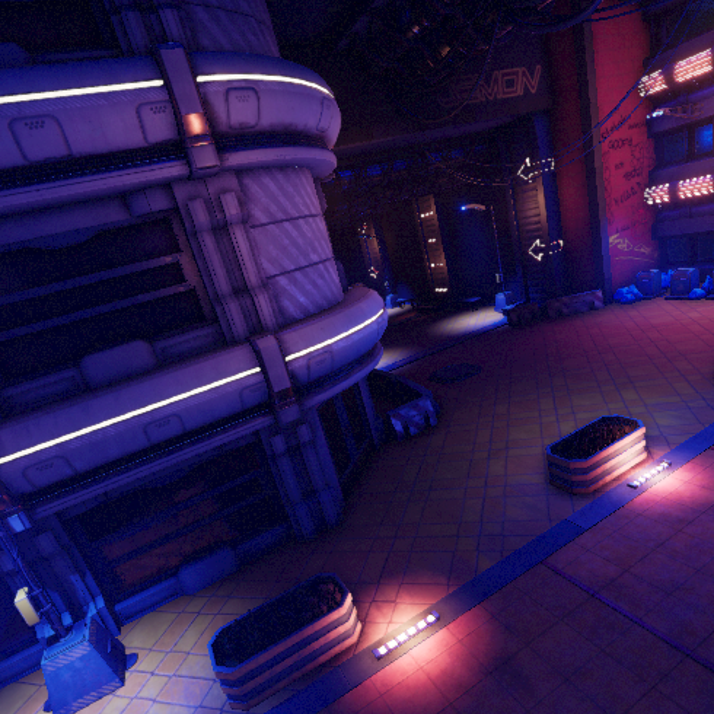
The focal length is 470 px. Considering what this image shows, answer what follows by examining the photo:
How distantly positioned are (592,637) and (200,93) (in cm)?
1009

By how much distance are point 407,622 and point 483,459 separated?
533cm

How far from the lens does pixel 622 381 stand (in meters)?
14.1

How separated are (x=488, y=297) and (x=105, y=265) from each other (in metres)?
25.2

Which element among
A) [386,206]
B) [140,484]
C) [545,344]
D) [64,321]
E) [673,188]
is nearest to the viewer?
[64,321]

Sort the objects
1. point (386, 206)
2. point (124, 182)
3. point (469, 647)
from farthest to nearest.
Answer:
point (386, 206), point (124, 182), point (469, 647)

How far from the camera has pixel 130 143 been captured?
7.76 meters

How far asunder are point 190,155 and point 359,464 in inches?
326

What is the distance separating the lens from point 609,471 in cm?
940

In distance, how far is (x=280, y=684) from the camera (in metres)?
6.56

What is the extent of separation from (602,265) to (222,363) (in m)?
20.2

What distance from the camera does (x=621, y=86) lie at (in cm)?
2166

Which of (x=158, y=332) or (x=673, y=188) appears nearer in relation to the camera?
(x=158, y=332)

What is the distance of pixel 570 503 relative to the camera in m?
9.14

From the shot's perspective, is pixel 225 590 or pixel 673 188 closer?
pixel 225 590

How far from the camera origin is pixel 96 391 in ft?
26.4

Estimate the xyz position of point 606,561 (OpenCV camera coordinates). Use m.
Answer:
(4.20, 3.46, 7.45)

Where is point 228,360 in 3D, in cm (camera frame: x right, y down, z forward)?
(-234, 11, 854)

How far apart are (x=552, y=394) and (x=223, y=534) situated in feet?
34.4

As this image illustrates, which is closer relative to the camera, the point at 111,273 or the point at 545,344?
the point at 111,273

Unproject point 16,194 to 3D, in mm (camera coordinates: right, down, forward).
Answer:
(-5006, -2345, 7225)

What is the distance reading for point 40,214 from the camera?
8.04 metres

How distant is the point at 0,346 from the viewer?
26.4ft
